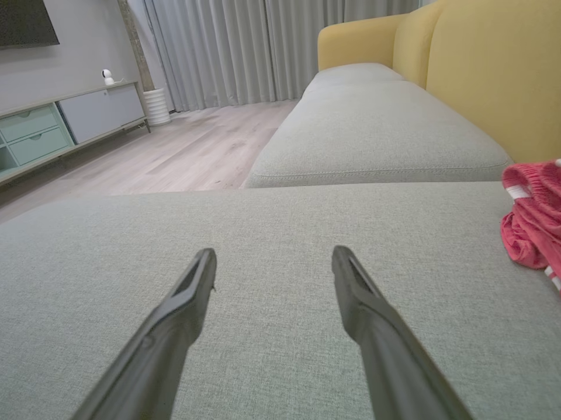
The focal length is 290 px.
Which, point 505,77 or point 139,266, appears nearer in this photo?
point 139,266

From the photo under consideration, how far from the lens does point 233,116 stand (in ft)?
10.275

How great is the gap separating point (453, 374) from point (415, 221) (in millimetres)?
175

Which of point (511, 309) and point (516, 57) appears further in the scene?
point (516, 57)

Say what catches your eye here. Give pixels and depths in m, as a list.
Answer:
- low TV cabinet [12, 140]: 1.716 m

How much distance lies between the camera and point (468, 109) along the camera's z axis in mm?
869

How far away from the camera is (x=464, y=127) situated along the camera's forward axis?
0.680 meters

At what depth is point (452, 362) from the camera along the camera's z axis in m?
0.177

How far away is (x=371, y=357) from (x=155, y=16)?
4.389 m

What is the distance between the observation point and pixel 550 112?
1.661 feet

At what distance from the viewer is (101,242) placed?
357 millimetres

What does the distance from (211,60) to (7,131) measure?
2.484m

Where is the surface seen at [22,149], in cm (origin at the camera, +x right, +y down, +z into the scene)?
(-165.2, -39.6, 177.1)

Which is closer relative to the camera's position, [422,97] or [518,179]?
[518,179]

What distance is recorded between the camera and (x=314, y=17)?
3217 mm

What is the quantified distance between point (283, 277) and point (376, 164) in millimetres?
407

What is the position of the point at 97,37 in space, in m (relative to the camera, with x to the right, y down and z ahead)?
(-1.713, -1.628, 2.704)

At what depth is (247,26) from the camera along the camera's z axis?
3.363 m
